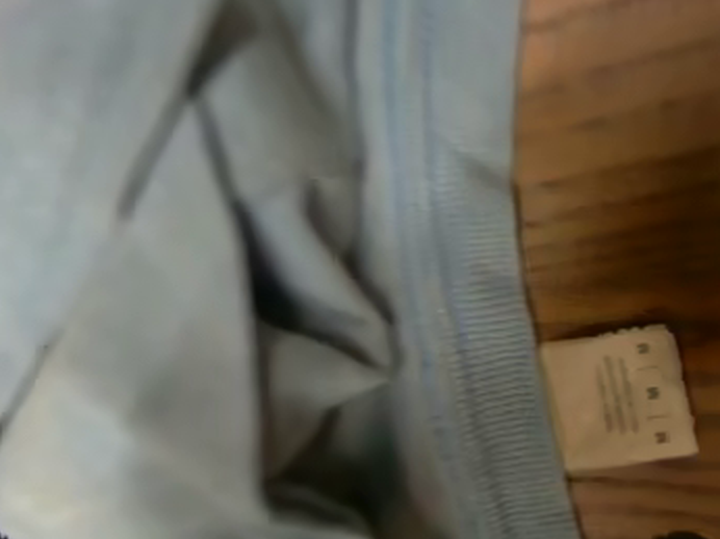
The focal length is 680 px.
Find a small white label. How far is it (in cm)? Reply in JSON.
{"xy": [616, 392], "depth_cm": 12.8}
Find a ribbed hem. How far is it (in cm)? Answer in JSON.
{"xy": [450, 300], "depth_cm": 13.4}
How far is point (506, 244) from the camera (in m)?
0.127
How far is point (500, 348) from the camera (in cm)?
13.3
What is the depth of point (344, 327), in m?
0.130
